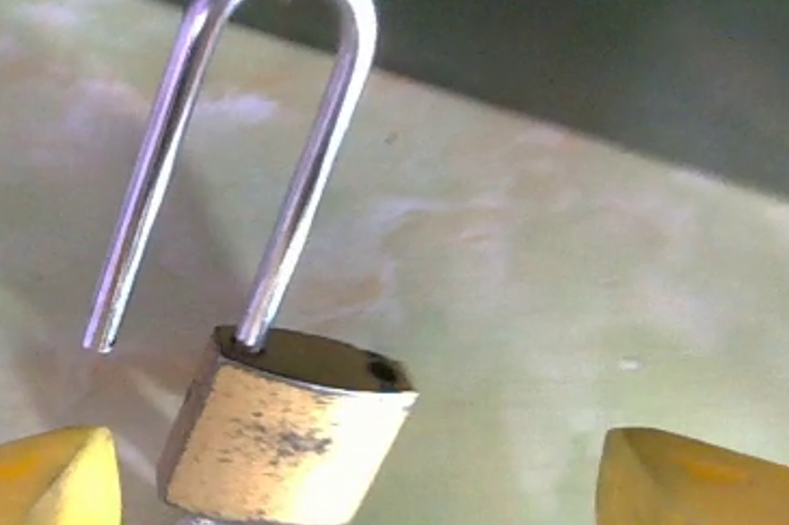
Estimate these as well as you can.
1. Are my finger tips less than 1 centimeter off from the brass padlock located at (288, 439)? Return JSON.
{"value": false}
